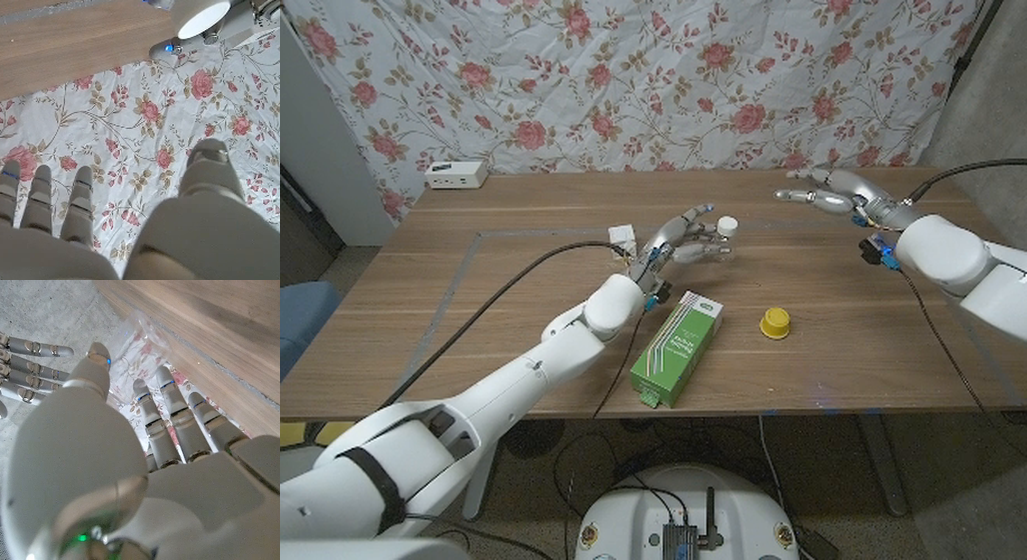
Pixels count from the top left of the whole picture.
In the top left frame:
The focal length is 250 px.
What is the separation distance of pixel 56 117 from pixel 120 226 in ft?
0.99

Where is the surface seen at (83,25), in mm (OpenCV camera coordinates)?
(-95, -174, 422)

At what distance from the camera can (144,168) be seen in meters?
0.70

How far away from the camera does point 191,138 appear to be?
0.80 metres

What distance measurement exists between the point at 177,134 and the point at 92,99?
0.869 feet

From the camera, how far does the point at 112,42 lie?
0.54 metres

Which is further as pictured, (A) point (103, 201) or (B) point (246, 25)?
(A) point (103, 201)

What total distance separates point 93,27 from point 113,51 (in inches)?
5.63

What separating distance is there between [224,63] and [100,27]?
1.825ft

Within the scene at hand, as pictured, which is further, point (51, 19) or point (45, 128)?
point (45, 128)

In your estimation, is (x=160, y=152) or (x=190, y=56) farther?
(x=190, y=56)

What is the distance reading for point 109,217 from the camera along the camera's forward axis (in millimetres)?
613

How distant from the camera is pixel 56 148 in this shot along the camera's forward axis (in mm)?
576

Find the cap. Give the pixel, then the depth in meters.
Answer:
[202,6], 0.203 meters

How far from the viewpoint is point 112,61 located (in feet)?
2.09

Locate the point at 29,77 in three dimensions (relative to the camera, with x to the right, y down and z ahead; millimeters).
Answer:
(-223, -121, 485)

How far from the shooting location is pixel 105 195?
62.1cm

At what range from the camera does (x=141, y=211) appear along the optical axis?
66.9cm
